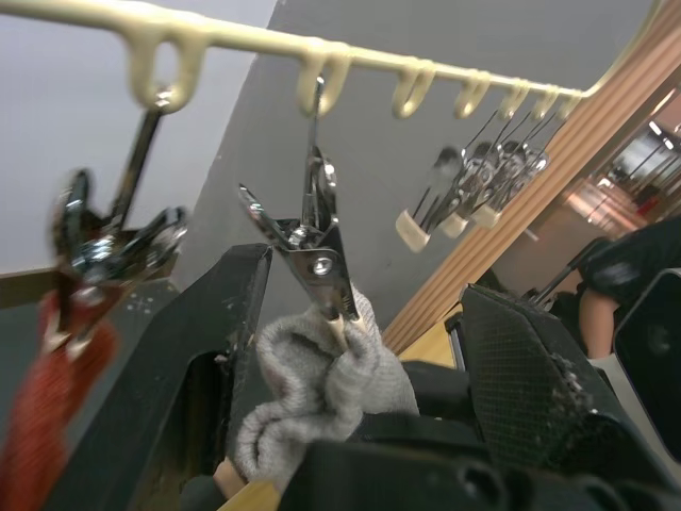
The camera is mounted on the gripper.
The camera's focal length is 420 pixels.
The spot at <595, 434> is how far from the spot at <646, 76> in millimetres? Reply in plain English. Answer: Approximately 438 millimetres.
Report the depth value at the spot at <595, 434>. [millimetres] Reply in plain English. Answer: The depth is 63 millimetres.
How far does the spot at <646, 76> lie from the point of view of this shot in millimetres? Reply in plain English. Answer: Approximately 375 millimetres.
Which of the spot at <513, 309> and the spot at <596, 466> is the camera farther from? Reply in plain English. Answer: The farther one is the spot at <513, 309>.
Please tell me the depth of the spot at <181, 361> as seen from the camera. [millimetres] Reply in plain English. Answer: Maybe 62 millimetres.
the depth at the spot at <610, 409> in millimetres? Reply in plain English. Answer: Roughly 63 millimetres.
